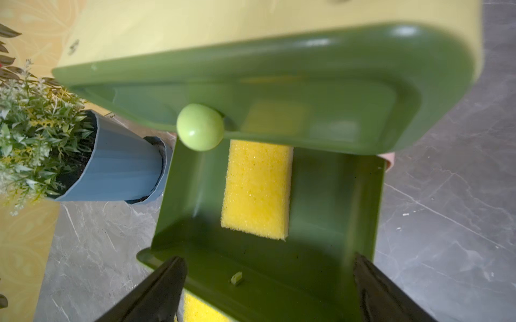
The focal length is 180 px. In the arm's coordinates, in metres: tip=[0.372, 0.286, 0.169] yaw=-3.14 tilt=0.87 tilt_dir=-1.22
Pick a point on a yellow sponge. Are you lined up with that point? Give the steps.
Yellow sponge: pixel (257, 192)
Where the gripper would land if lowered vertically: (299, 249)
Offset right in the image ≈ -0.033 m
Offset up in the image ≈ 0.047 m
Image right, in the arm's axes = (cos(yaw), sin(yaw)) = (cos(-3.14), sin(-3.14)) = (-1.000, -0.002)
Image up, in the arm's axes = (-sin(yaw), cos(yaw)) = (0.002, -1.000)
Move = offset right · image right + offset up · image up = -0.033 · (-1.000, -0.002) + 0.047 · (0.002, -1.000) = (0.033, -0.047) m
Goal = tip + move = (0.372, 0.286) + (0.033, -0.047) = (0.405, 0.239) m
Length of the move = √(0.033² + (-0.047)²) = 0.057 m
Lined up (within 0.02 m)? 0.057 ≥ 0.02, so no
